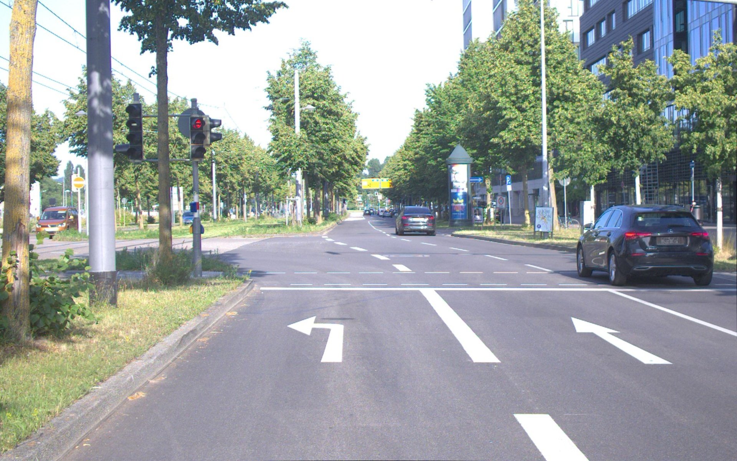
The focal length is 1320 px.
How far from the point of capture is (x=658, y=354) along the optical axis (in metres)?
13.1

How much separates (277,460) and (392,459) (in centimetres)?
68

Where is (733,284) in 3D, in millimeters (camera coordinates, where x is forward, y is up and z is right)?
(23460, -1048, 6550)

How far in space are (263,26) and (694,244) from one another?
27.9ft

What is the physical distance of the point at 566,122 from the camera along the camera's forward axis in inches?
2190

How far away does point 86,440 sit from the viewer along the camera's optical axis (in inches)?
318

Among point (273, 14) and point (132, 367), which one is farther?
point (273, 14)

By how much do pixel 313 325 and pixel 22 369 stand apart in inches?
221

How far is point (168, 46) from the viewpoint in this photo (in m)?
23.3

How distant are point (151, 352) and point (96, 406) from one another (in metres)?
2.93

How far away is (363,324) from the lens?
16.1m

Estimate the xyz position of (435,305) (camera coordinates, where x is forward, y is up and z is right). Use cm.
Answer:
(1877, -113, 99)

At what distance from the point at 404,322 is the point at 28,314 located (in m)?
5.69

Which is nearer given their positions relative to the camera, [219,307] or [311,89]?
[219,307]

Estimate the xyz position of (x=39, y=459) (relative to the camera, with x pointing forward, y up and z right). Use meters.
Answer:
(7.08, -1.25, -1.76)

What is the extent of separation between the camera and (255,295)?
66.5ft

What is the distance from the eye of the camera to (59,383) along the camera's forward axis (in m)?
9.65

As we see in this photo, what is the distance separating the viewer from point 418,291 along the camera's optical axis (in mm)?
22140

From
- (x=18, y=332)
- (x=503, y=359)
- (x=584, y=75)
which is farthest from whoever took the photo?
(x=584, y=75)

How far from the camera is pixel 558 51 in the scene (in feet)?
183

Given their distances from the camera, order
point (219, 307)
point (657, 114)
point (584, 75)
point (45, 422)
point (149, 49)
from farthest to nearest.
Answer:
point (584, 75), point (657, 114), point (149, 49), point (219, 307), point (45, 422)

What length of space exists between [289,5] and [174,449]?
664 inches
